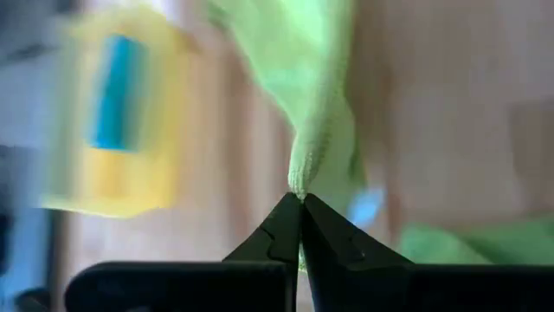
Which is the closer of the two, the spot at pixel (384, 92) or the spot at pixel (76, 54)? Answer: The spot at pixel (384, 92).
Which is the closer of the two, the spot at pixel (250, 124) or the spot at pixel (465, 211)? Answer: The spot at pixel (465, 211).
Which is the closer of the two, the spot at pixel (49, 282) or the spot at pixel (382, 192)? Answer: The spot at pixel (382, 192).
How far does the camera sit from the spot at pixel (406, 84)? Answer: Approximately 0.242 meters.
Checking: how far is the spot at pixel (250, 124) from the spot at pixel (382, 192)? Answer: Approximately 0.151 meters.
